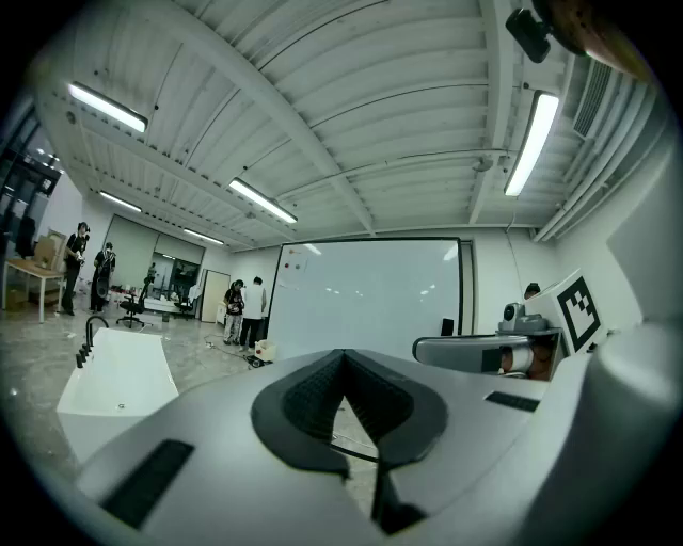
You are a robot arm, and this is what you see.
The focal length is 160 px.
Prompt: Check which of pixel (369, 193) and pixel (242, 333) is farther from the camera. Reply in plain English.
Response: Probably pixel (242, 333).

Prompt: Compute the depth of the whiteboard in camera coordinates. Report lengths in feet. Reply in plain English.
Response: 3.0 feet from the camera.

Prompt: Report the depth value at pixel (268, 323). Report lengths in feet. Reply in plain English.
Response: Roughly 3.7 feet from the viewpoint.

